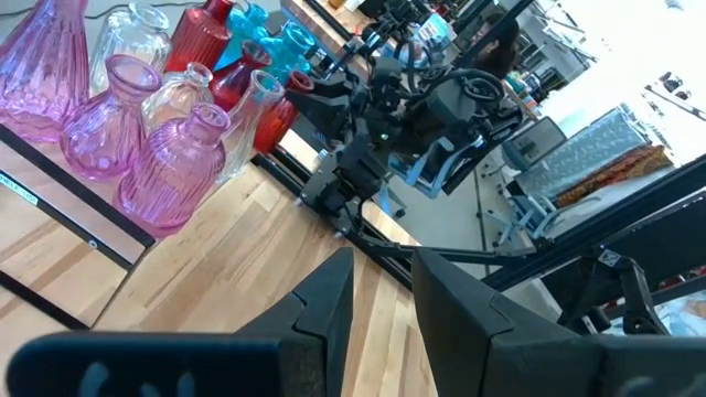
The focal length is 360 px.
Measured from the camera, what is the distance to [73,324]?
362 millimetres

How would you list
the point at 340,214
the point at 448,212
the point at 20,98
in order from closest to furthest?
the point at 20,98
the point at 340,214
the point at 448,212

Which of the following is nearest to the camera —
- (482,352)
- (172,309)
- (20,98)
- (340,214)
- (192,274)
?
(482,352)

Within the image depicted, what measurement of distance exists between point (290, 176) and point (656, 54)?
20.255 ft

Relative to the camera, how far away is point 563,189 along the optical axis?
197.34 inches

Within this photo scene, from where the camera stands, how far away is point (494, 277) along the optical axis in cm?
74.8

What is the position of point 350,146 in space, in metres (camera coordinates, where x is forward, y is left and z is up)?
(0.426, 0.006, 0.066)

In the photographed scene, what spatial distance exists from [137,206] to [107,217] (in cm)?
2.5

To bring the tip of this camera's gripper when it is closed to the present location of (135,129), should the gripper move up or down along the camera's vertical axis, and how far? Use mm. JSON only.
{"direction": "up", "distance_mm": 78}

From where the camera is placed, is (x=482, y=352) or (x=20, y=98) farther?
(x=20, y=98)

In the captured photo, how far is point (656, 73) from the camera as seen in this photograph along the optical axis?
15.800ft

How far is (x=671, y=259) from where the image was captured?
2.570 metres

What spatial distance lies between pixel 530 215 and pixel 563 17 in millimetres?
3257

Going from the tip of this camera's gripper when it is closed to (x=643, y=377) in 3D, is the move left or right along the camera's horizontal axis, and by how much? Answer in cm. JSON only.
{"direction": "right", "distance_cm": 1.9}

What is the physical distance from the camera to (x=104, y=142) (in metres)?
0.283

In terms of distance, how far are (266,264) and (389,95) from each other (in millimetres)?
327

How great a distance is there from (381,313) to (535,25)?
6333mm

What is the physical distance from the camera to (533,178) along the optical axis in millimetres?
5293

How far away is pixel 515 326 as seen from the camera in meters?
0.060

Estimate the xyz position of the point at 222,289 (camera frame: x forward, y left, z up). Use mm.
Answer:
(498, 186, -122)

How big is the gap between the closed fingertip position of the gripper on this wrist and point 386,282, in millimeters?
674

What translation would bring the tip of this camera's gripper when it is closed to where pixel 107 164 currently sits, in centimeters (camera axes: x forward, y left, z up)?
(18.5, 21.6, 5.0)

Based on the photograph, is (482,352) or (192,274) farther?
(192,274)

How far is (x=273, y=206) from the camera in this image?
26.28 inches

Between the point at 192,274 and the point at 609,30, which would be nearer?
the point at 192,274

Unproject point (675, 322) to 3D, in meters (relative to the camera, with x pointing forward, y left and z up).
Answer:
(2.006, -1.815, -0.684)

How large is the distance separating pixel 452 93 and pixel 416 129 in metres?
0.065
